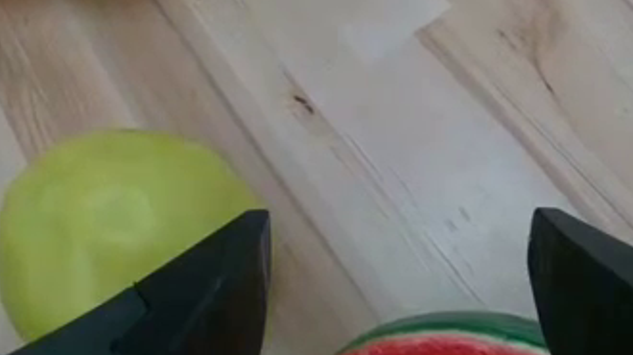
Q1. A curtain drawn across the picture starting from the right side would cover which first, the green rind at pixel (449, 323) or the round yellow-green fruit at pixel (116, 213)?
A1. The green rind

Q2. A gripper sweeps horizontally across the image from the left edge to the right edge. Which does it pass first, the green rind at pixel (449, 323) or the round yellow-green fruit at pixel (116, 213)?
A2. The round yellow-green fruit

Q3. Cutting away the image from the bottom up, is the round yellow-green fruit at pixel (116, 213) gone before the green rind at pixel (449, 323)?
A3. No

